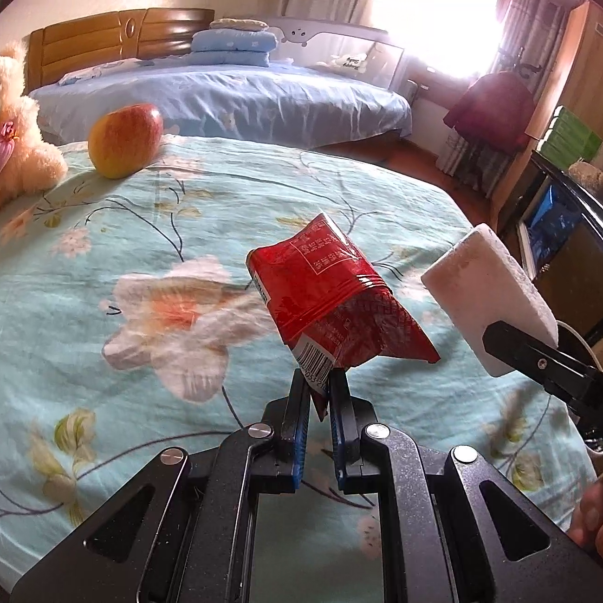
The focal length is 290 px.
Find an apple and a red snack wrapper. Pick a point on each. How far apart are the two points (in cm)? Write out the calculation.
Apple: pixel (126, 133), depth ≈ 20.2 cm
Red snack wrapper: pixel (330, 301), depth ≈ 10.2 cm
Gap across the image ≈ 25.9 cm
Depth gap = 20.2 - 10.2 = 10.0 cm
Straight-line distance = √(gap across the image² + depth gap²) = √(25.9² + 10.0²) = 27.8 cm
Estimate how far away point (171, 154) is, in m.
0.278
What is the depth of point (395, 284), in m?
0.218
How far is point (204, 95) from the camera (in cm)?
44.4
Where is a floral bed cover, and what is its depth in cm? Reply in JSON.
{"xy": [98, 260], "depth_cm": 16.7}
